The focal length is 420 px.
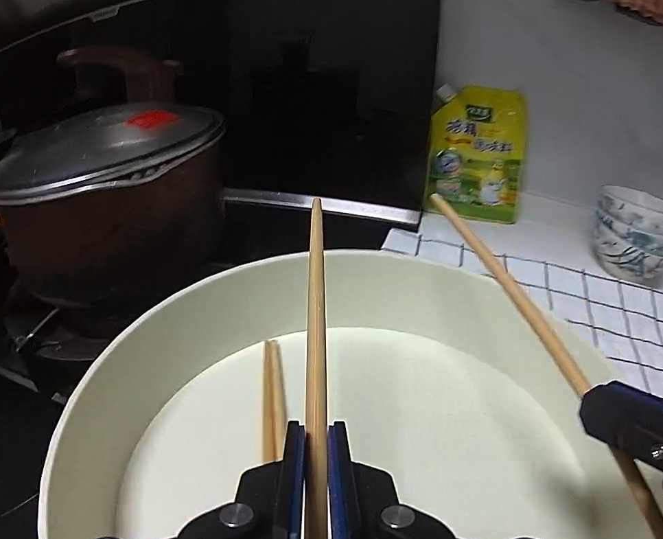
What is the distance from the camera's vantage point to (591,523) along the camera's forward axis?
0.17 metres

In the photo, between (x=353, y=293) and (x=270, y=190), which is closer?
(x=353, y=293)

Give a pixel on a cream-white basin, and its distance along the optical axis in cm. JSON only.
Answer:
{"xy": [90, 417], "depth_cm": 16.9}

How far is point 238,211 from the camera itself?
53.4cm

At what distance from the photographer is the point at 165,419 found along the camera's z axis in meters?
0.22

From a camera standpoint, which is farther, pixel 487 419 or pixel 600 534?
pixel 487 419

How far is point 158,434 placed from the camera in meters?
0.21

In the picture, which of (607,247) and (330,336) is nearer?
(330,336)

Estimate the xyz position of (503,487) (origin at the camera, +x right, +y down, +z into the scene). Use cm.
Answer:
(9.6, 11.5, 19.3)

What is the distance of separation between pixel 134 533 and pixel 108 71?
0.59m

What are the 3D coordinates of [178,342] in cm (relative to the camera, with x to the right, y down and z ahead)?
(-9.1, 4.2, 23.6)

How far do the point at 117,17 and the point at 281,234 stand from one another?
15.84 inches

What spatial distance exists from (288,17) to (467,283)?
1.215 feet

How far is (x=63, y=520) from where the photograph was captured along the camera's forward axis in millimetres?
122

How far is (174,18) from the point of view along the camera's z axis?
45.1 cm

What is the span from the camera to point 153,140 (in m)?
0.24

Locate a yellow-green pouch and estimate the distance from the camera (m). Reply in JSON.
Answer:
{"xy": [481, 156], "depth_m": 0.509}

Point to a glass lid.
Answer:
(103, 163)

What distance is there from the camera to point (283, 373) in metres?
0.26

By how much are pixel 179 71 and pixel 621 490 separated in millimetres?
430
